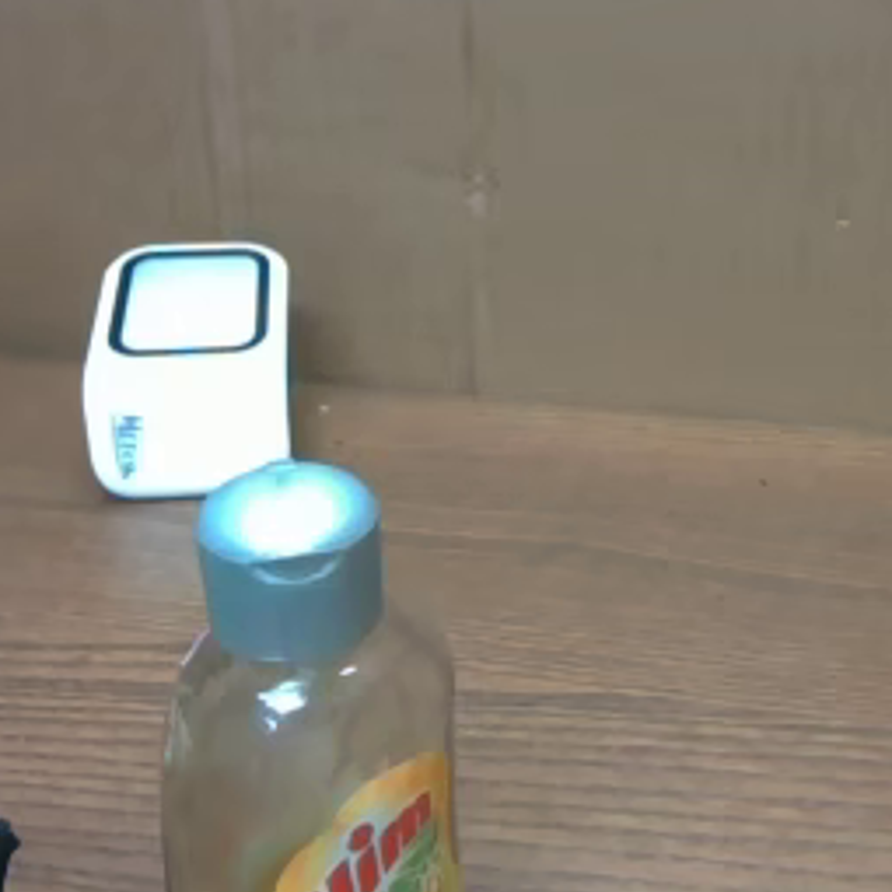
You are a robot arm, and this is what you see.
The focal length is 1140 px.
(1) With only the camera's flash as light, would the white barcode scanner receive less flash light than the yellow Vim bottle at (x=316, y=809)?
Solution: Yes
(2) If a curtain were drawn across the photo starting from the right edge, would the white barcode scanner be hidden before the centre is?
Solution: No
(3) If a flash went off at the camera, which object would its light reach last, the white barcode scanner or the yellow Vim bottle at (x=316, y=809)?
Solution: The white barcode scanner
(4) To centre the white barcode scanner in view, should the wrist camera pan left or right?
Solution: Left
